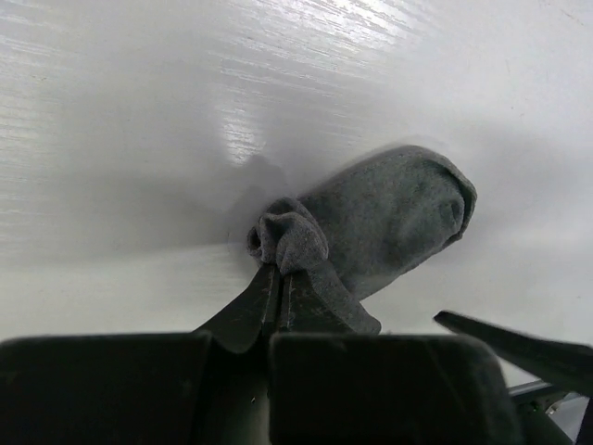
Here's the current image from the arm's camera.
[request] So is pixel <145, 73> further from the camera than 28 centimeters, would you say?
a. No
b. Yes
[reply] a.
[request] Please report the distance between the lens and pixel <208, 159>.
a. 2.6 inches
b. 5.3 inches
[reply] b.
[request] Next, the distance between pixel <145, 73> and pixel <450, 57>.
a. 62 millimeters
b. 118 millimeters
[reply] b.
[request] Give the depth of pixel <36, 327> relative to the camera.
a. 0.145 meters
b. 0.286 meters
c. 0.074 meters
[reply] a.
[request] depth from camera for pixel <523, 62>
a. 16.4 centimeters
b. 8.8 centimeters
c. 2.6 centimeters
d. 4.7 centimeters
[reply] a.
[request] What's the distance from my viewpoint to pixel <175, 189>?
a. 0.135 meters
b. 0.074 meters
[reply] a.
